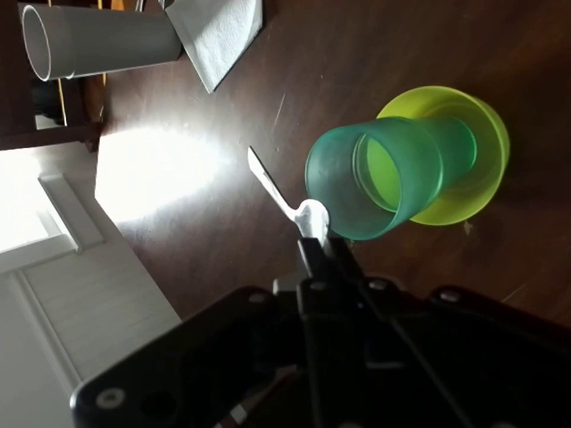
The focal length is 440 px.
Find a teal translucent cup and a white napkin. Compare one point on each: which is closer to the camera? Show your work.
Teal translucent cup: pixel (373, 186), depth ≈ 38.1 cm
White napkin: pixel (216, 24), depth ≈ 58.4 cm
Comparison: 38.1 < 58.4
Closer to the camera: teal translucent cup
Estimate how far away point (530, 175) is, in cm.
36.6
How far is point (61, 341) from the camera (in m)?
1.549
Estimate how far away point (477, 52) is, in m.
0.367
